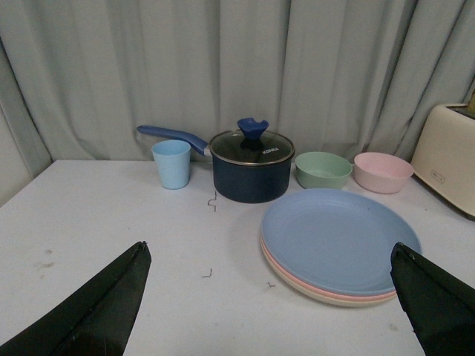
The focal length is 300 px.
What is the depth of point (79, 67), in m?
0.58
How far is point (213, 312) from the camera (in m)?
0.37
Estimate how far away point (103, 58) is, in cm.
56.0
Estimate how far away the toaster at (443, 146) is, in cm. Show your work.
Physical span ≈ 19.1 cm
Edge pixels: (443, 104), (443, 197)
Span in the image = 197 − 104 = 93 px
Distance from the camera = focal length × physical span ÷ span in the image = 300 × 19.1 ÷ 93 = 61.6 cm
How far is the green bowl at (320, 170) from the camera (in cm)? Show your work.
Physical span ≈ 11.3 cm
Edge pixels: (296, 169), (351, 171)
Span in the image = √((351 − 296)² + (171 − 169)²) = 55 px
Distance from the camera = focal length × physical span ÷ span in the image = 300 × 11.3 ÷ 55 = 61.6 cm
